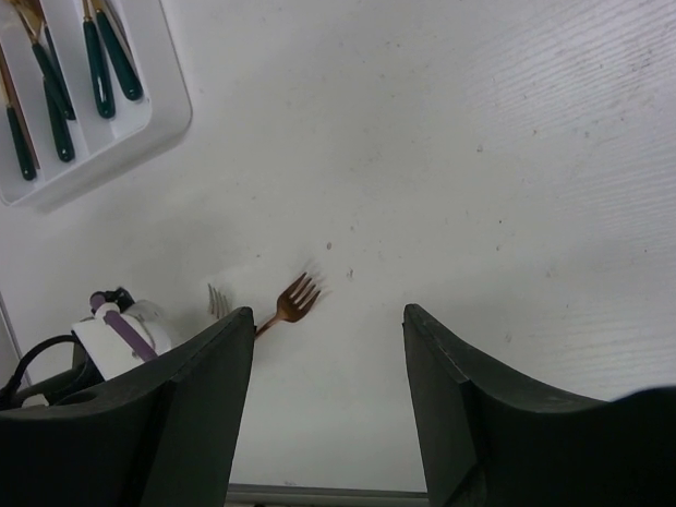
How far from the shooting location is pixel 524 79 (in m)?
0.251

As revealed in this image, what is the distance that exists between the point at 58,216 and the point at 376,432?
1.401 feet

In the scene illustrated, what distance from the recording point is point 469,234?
282 millimetres

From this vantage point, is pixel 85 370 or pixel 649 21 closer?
pixel 649 21

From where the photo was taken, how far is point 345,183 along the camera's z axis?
0.317 meters

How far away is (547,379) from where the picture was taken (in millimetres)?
274

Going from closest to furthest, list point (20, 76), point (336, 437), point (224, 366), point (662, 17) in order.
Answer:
point (224, 366)
point (662, 17)
point (336, 437)
point (20, 76)

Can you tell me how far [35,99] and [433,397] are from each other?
518 millimetres

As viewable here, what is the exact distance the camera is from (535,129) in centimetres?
25.2

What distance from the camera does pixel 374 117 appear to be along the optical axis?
0.978ft

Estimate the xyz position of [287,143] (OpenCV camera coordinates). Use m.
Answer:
(-0.039, -0.085, 0.335)

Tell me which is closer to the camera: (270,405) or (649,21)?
(649,21)

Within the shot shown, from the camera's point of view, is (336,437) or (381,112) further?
(336,437)

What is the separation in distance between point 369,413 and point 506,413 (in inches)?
12.11

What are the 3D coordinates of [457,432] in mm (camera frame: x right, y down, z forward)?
(22, 33, 78)

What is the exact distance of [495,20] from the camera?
0.253 meters

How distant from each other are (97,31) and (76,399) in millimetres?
432

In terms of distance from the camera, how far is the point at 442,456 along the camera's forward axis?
0.091 m

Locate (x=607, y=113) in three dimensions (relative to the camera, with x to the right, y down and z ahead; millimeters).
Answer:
(149, -77, 234)

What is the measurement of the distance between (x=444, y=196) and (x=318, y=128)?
0.107m

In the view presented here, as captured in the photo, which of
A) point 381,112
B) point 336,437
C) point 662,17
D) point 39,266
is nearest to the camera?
point 662,17

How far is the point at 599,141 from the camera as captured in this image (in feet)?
0.783

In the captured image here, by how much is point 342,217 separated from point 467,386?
0.826ft
